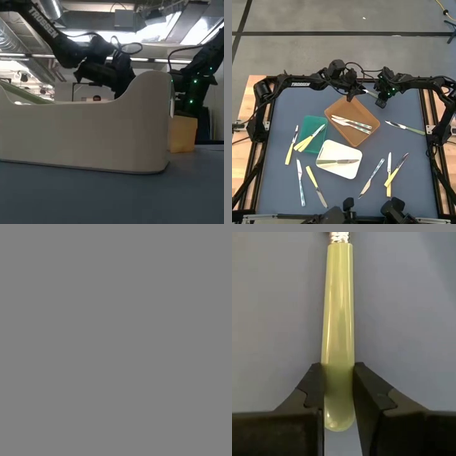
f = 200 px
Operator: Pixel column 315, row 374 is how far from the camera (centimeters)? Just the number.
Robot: 8.7
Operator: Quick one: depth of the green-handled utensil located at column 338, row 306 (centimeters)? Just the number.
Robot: 9.6
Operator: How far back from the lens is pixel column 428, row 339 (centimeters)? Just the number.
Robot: 10.5
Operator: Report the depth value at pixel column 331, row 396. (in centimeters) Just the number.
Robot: 9.4
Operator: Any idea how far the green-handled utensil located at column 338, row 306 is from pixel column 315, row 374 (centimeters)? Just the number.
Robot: 3.4
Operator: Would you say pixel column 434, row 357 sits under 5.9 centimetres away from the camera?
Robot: No
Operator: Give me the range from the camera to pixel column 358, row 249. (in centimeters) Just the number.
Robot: 10.0
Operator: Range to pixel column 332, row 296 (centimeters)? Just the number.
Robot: 9.6
